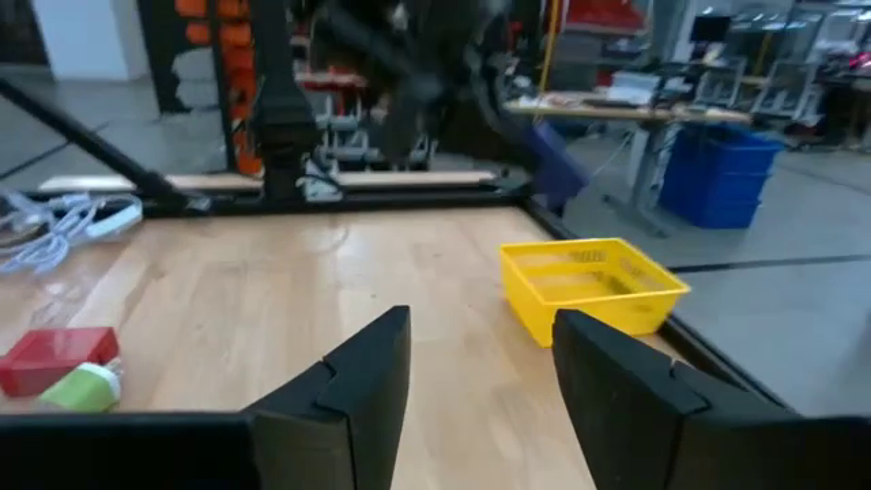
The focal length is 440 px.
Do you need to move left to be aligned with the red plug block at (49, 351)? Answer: Yes
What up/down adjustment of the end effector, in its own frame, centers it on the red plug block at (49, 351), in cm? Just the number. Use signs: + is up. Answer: -12.7
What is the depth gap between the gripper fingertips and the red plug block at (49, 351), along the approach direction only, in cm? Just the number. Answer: 17.3
